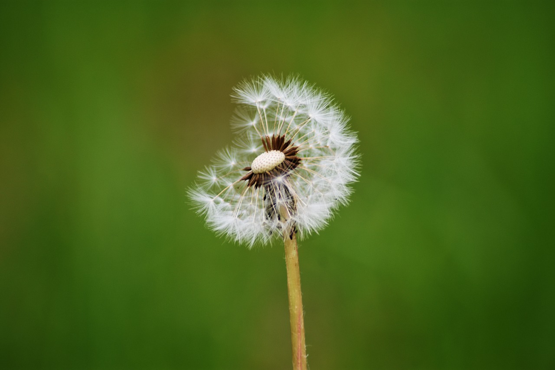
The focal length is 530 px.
Which is further off, the dandelion stem at (295,301) or the surface at (283,98)? Answer in a sentence. From the camera's viewpoint, the farther of the dandelion stem at (295,301) and the surface at (283,98) is the surface at (283,98).
From the camera, how far is the surface at (314,182), in centimetres? Answer in a sentence. In this image, the depth of the surface at (314,182) is roughly 18.2 cm.
i need the depth for the surface at (242,230)
Give it in centimetres. Answer in a sentence. The camera sees the surface at (242,230) at a depth of 17.8 cm.
Camera-to-surface at (282,109) range, in centimetres? Answer in a sentence. The distance from the camera to the surface at (282,109) is 19.8 cm.
I need the actual distance from the dandelion stem at (295,301) to the surface at (242,230), not the on-screen one. Give it in centimetres. Reply in plain English. Straight-line distance, the dandelion stem at (295,301) to the surface at (242,230): 4.6 cm.
